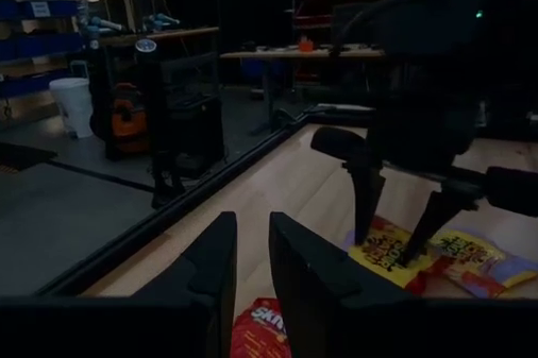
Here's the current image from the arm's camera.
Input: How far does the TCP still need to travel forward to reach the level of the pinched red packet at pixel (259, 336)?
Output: Roughly 105 millimetres.
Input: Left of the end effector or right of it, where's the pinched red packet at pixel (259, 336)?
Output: Going by the photo, right.
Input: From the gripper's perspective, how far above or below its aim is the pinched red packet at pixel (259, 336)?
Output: It's 152 millimetres down.
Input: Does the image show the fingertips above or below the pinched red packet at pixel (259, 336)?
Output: In the image, the fingertips are above the pinched red packet at pixel (259, 336).
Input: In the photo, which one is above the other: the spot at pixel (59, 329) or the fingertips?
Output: In the photo, the fingertips are above the spot at pixel (59, 329).
